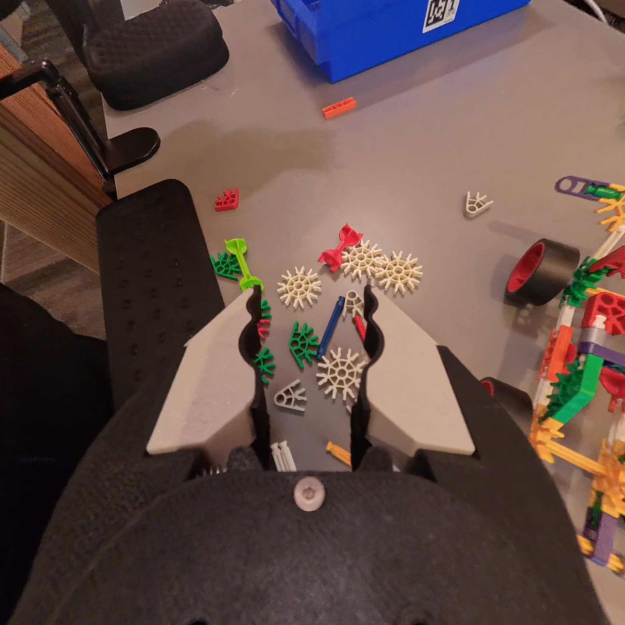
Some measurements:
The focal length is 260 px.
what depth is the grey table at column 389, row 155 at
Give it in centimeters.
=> 26.9 centimeters
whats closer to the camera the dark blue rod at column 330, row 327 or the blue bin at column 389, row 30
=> The dark blue rod
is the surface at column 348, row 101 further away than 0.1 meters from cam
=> Yes
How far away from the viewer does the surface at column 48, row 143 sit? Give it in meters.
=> 0.427 meters
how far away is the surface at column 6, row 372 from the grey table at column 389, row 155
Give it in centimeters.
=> 34.7 centimeters
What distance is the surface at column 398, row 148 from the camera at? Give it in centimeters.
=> 27.0 centimeters
